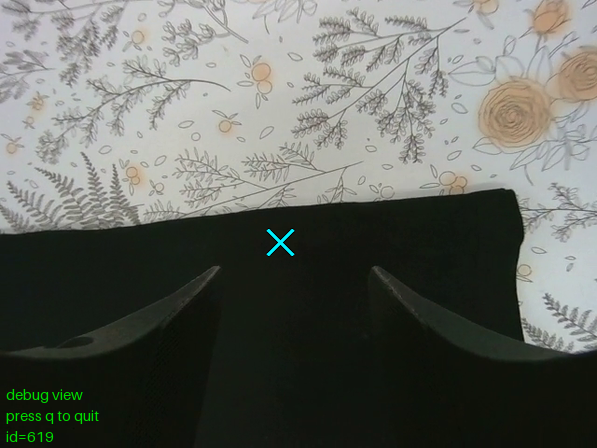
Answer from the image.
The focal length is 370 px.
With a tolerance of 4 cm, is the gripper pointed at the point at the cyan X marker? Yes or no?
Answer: no
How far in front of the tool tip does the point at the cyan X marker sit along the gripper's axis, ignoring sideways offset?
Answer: 7 cm
